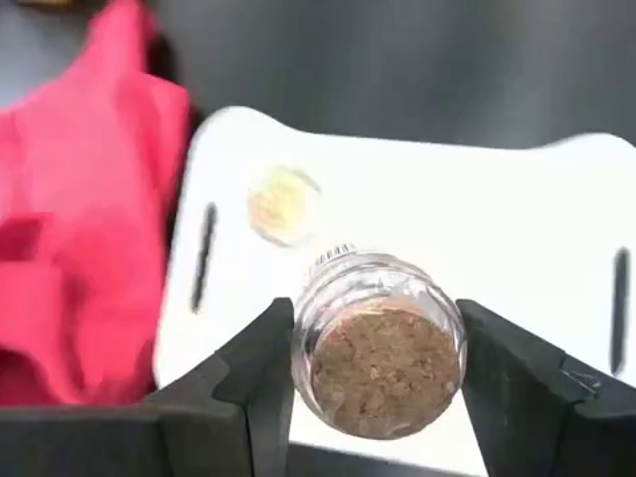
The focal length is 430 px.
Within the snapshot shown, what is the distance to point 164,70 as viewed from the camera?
1.006ft

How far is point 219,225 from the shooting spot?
0.22 meters

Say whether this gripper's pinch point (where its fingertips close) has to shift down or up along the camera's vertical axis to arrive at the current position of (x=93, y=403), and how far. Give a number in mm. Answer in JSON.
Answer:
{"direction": "down", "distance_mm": 68}

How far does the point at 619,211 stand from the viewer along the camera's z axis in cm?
18.3

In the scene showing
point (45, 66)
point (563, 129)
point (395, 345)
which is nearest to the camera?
point (395, 345)

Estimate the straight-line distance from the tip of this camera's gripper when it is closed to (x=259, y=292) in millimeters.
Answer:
129

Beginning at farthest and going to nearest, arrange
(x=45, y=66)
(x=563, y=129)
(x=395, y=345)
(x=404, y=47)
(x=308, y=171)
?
1. (x=45, y=66)
2. (x=404, y=47)
3. (x=563, y=129)
4. (x=308, y=171)
5. (x=395, y=345)

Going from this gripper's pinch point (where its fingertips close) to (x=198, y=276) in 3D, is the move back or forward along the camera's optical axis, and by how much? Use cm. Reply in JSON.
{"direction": "forward", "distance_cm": 10.3}

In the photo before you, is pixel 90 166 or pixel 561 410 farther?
pixel 90 166

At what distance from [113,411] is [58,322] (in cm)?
23.9

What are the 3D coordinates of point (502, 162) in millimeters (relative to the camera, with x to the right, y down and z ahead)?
(92, -38, 210)

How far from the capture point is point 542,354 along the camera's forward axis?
0.07 m

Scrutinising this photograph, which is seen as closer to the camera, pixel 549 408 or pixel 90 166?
pixel 549 408

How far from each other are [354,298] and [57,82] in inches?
12.62

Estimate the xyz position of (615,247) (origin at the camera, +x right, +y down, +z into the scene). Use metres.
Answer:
(0.138, 0.004, 0.190)

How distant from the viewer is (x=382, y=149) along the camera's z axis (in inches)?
8.46

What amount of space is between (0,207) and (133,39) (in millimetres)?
147

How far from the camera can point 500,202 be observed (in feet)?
0.71

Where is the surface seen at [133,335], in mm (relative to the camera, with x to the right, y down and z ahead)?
(-109, 58, 258)

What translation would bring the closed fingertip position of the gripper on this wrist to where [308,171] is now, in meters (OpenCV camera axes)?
(-0.020, -0.055, 0.115)

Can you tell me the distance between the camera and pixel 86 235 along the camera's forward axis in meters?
0.28

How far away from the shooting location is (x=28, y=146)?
0.30 m

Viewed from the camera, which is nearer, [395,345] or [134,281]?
[395,345]

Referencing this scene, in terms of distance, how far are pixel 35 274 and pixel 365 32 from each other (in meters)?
0.25

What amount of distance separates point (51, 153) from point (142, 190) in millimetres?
77

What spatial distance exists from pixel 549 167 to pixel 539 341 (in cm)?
15.3

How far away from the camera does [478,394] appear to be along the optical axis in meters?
0.09
